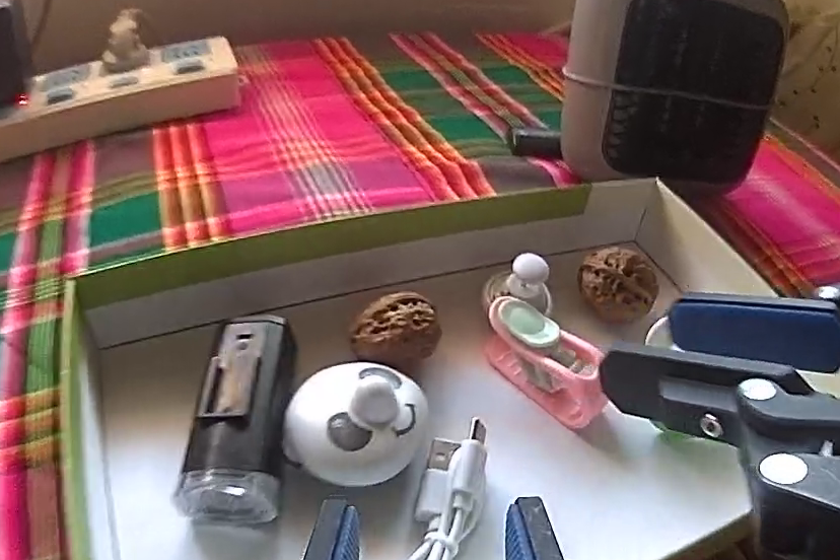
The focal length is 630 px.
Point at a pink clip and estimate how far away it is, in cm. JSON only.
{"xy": [533, 352], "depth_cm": 20.1}
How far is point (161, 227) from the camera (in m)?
0.26
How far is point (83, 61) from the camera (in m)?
0.44
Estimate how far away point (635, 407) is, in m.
0.15
